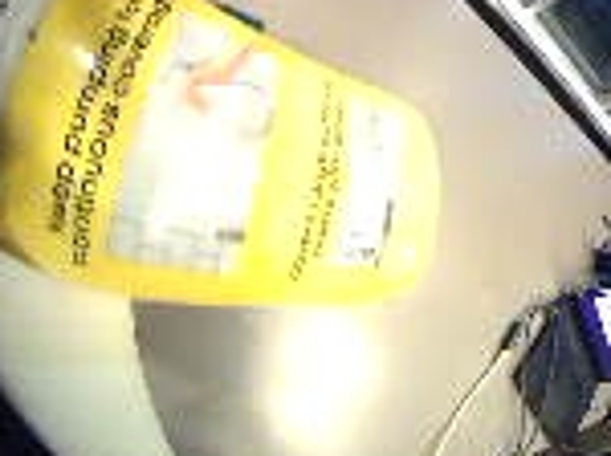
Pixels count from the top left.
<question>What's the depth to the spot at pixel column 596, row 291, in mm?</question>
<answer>507 millimetres</answer>
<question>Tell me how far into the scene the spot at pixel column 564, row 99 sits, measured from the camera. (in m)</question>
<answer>1.601 metres</answer>
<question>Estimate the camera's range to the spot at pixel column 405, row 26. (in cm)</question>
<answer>44.5 centimetres</answer>
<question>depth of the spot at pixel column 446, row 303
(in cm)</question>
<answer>46.0 centimetres</answer>
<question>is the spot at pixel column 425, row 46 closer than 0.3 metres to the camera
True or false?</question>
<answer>False</answer>
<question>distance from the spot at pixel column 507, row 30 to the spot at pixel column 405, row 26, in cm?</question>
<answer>163.8 centimetres</answer>
